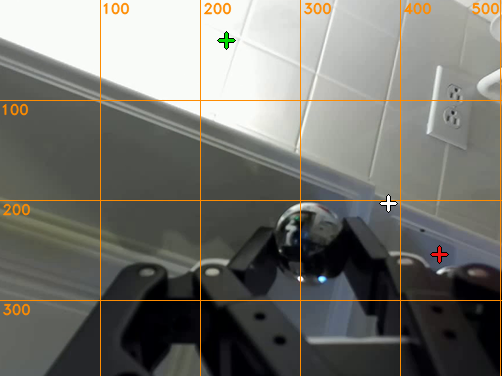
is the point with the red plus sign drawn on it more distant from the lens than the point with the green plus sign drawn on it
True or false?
False

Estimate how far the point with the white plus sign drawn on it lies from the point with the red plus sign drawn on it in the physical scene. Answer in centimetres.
My estimate is 3.6 centimetres.

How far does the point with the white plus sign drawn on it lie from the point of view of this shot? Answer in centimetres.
Approximately 20.5 centimetres.

